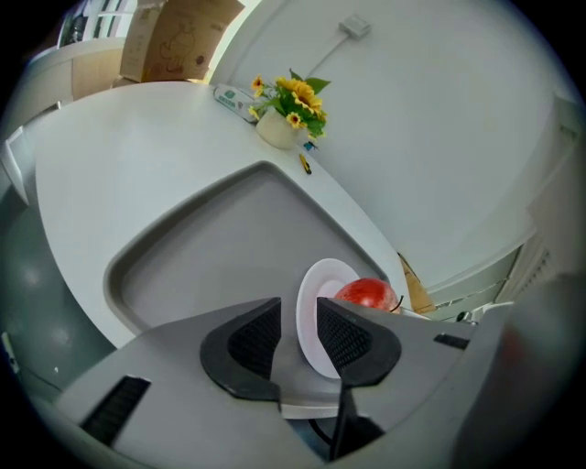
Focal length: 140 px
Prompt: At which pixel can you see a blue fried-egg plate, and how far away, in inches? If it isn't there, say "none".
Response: none

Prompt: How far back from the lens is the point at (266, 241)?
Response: Seen from the camera, the point at (266, 241) lies at a depth of 6.4 inches.

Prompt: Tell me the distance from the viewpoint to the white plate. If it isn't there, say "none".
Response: The camera is separated from the white plate by 6.8 inches.

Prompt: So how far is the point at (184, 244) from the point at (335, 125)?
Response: The point at (184, 244) and the point at (335, 125) sit about 24.3 inches from each other.

